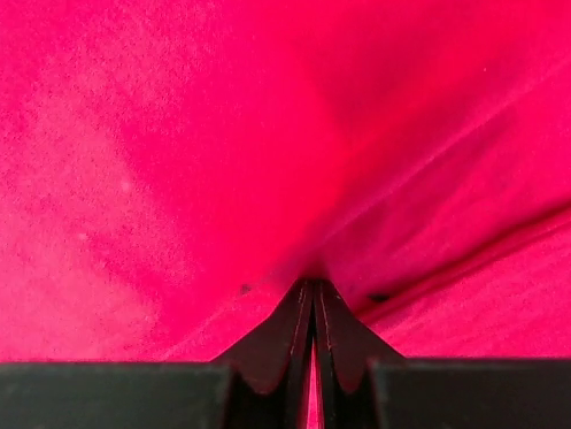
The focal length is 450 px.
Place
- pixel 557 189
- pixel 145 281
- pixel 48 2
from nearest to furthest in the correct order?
1. pixel 48 2
2. pixel 557 189
3. pixel 145 281

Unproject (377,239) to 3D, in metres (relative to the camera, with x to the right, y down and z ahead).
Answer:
(0.028, 0.008, 0.136)

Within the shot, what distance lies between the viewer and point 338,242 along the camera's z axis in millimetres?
138

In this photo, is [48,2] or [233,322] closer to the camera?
[48,2]

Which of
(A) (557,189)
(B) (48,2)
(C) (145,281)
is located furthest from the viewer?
(C) (145,281)

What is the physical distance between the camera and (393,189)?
0.127m

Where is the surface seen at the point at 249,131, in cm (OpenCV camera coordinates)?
(-0.9, -2.2, 12.1)

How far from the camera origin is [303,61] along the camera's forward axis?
0.110 metres

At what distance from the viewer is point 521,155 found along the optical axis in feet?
0.397

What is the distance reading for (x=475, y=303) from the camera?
0.149 m

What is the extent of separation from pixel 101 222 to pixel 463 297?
4.61 inches

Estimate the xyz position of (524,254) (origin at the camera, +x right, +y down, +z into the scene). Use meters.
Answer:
(0.075, 0.013, 0.138)

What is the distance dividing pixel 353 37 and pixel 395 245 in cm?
6.2

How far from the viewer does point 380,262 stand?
14.0 cm

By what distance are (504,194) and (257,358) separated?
88 millimetres

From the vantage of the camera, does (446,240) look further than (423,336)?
No

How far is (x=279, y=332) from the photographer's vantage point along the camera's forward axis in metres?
0.095

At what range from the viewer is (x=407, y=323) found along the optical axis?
0.498 feet

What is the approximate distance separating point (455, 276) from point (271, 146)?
0.073m

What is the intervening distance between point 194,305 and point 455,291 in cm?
8.7

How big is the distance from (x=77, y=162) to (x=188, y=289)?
0.052 m

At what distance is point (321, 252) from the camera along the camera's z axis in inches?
5.51
